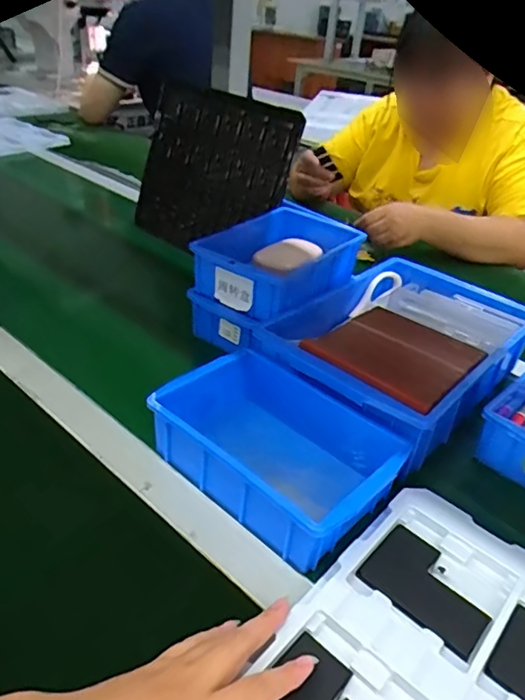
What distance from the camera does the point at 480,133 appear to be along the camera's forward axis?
1139 mm

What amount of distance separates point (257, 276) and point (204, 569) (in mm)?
323

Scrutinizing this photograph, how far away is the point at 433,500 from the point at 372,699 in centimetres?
18.4

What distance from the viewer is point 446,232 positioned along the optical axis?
967mm

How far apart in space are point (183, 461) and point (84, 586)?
163 millimetres

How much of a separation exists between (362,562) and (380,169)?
3.489 feet

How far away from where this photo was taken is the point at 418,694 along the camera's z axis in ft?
1.115

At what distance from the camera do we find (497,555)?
1.423 feet

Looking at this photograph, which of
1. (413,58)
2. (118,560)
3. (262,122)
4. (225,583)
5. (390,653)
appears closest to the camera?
(390,653)

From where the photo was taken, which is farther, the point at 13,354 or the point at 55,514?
the point at 13,354

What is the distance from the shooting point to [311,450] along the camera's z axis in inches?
21.00

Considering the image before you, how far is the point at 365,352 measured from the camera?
799mm

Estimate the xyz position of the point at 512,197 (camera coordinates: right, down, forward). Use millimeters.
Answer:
(490, -299, 1068)

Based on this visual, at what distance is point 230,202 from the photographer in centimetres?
89.3

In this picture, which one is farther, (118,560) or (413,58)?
(413,58)

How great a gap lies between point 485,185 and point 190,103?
604 mm

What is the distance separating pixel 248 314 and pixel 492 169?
734mm

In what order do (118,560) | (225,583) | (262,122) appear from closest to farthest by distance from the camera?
(118,560) < (225,583) < (262,122)

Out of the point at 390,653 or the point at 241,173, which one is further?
the point at 241,173

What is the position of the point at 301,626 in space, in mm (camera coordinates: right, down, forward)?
(26, 186, 367)

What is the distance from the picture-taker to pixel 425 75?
42.63 inches

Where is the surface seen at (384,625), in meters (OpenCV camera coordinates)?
(0.083, 0.188, 0.371)

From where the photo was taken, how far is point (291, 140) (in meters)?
0.819
